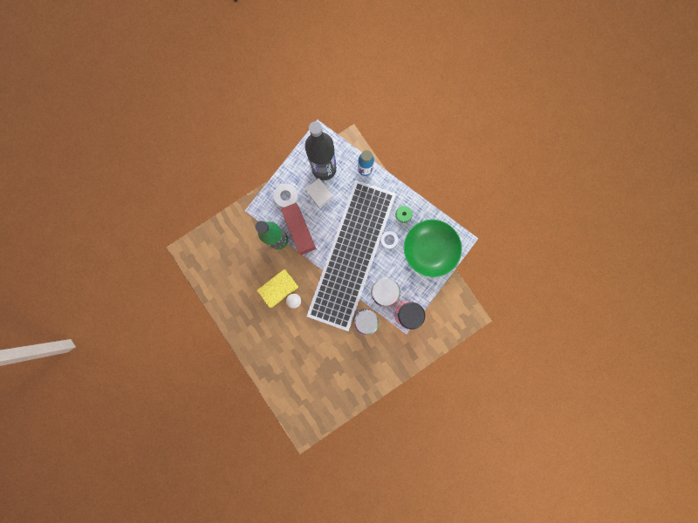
farther one between the bottle at x=271, y=234 and the bowl at x=433, y=247 = the bowl
measured distance the bowl at x=433, y=247 to the can at x=385, y=292 = 0.20 m
foreground pick, pixel x=189, y=341 vs pixel x=348, y=275 = pixel x=348, y=275
nearer of pixel x=407, y=176 and the can at x=385, y=292 = the can at x=385, y=292
3D distance between pixel x=348, y=275 and the bottle at x=271, y=234 = 0.27 m
estimated depth of pixel x=360, y=239 = 1.20 m
dist pixel x=189, y=341 to pixel x=627, y=48 = 2.54 m
